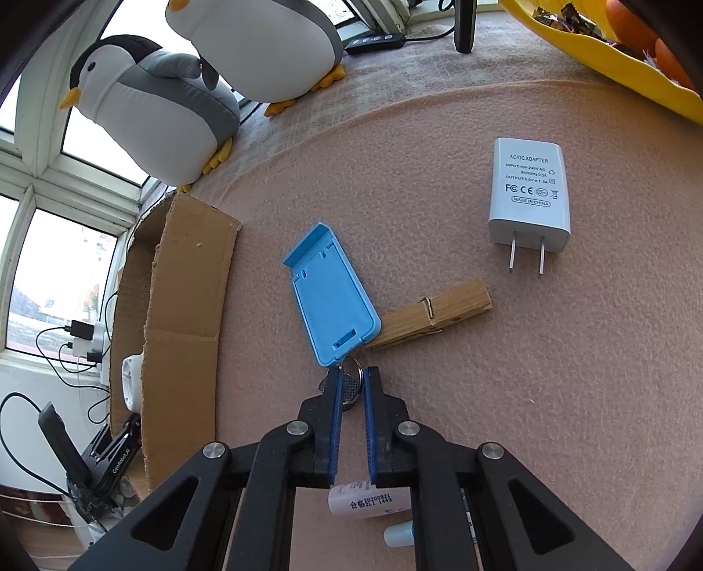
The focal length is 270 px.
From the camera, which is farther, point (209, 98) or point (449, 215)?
point (209, 98)

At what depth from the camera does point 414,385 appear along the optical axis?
11.7cm

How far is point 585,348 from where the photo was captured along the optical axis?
0.08 m

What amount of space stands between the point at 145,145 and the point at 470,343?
403mm

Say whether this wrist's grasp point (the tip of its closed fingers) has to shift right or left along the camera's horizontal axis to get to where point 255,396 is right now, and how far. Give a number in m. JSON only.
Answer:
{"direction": "left", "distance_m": 0.065}

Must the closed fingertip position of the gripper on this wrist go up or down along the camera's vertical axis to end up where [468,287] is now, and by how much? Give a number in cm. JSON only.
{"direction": "up", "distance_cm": 4.4}

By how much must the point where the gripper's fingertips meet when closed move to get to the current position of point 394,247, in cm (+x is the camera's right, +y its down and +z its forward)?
(2.0, -6.6, 0.7)

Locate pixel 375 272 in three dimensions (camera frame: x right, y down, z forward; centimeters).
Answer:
(1.2, -1.7, 13.8)

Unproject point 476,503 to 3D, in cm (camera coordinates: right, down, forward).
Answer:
(3.4, 5.4, 5.4)

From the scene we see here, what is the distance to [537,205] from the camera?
8.2 centimetres

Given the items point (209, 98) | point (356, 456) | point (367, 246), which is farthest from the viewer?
point (209, 98)

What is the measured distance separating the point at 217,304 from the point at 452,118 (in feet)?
0.68

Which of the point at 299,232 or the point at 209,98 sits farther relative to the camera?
the point at 209,98

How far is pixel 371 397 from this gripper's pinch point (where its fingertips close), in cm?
3.4

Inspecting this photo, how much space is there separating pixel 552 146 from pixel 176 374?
9.76 inches

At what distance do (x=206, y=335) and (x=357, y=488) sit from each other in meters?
0.14

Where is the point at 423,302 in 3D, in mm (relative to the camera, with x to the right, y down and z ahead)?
(29, -1, 111)

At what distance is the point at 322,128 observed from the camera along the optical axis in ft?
0.63

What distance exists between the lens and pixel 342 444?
12.8 cm

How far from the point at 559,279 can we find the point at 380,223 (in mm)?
96

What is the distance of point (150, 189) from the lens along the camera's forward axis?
18.20 inches

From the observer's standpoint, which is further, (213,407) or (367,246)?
(213,407)

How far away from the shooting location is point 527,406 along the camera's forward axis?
0.09 meters

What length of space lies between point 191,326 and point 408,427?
6.22 inches

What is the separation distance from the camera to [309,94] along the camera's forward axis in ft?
0.73

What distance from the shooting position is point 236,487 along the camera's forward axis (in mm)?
61

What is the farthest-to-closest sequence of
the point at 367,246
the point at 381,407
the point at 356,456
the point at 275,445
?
the point at 367,246 → the point at 356,456 → the point at 381,407 → the point at 275,445
